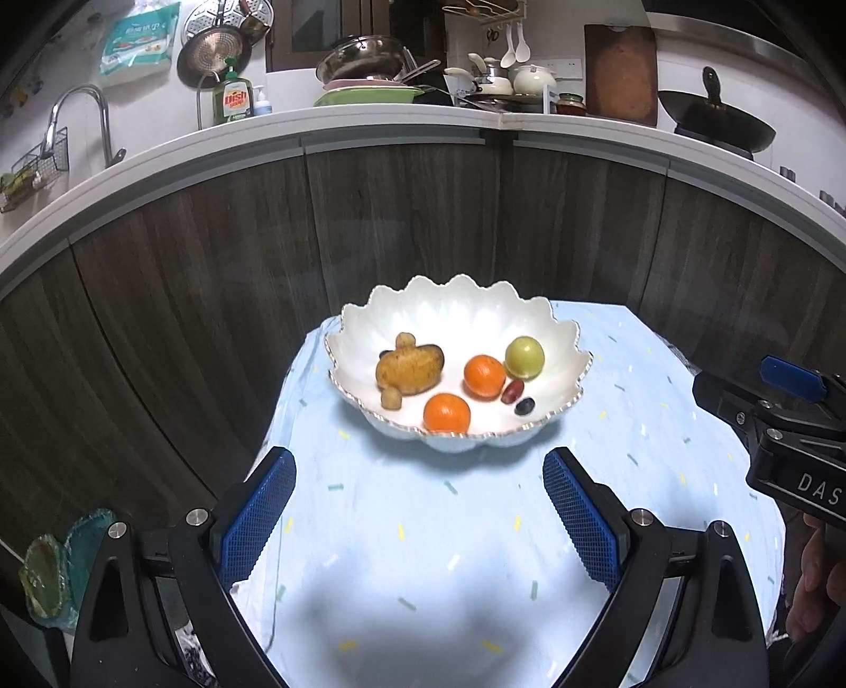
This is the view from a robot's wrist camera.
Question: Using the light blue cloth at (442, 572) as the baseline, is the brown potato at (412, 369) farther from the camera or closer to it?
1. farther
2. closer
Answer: 1

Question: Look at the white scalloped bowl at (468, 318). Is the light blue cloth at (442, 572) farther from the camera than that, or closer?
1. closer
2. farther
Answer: 1

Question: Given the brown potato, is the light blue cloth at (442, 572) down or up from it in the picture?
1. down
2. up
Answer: 1

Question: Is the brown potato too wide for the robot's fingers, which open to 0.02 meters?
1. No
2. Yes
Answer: 2

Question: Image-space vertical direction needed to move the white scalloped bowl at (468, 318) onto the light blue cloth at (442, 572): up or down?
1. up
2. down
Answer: 2

